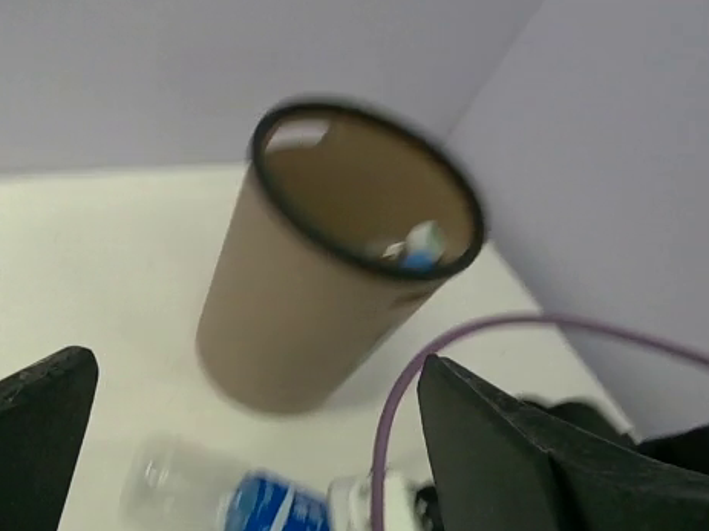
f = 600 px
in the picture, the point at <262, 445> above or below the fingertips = below
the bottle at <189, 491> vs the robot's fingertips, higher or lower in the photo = lower
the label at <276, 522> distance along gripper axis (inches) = 3.1
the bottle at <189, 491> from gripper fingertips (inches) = 15.7
